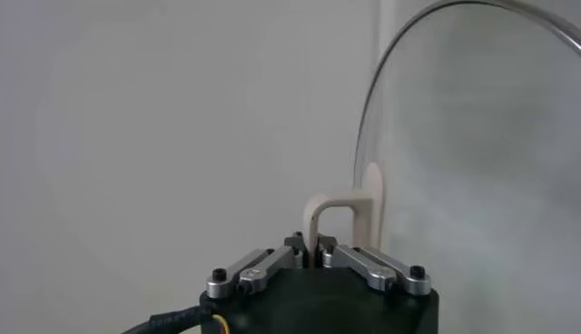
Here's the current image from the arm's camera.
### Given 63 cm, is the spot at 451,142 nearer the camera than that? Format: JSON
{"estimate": true}

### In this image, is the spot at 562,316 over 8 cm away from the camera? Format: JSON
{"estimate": true}

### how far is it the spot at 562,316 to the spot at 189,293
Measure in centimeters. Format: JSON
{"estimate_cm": 61.2}

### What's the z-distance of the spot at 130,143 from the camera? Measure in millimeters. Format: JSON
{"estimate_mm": 539}

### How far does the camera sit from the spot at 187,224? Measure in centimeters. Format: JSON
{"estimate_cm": 58.9}

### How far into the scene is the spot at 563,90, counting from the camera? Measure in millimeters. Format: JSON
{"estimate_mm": 181}

